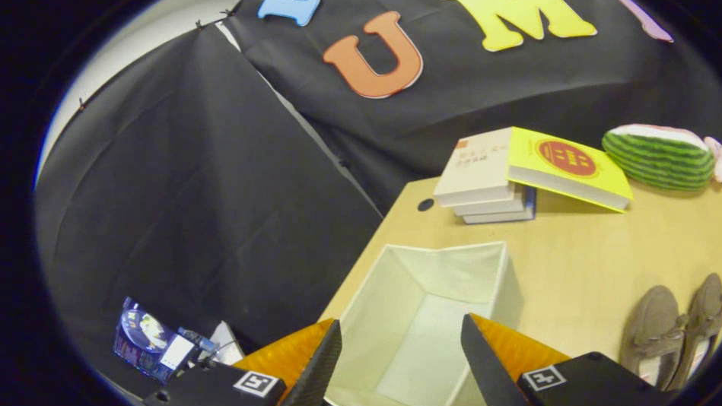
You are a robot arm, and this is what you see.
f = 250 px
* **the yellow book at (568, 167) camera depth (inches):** 13.3
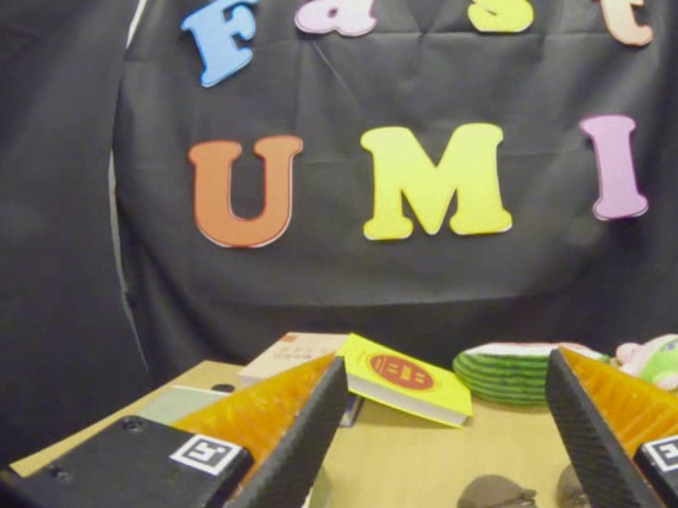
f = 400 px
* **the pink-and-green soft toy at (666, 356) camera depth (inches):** 20.3
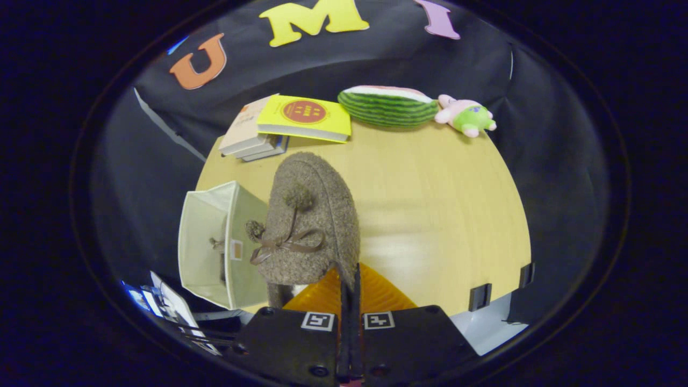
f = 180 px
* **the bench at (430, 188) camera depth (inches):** 16.0
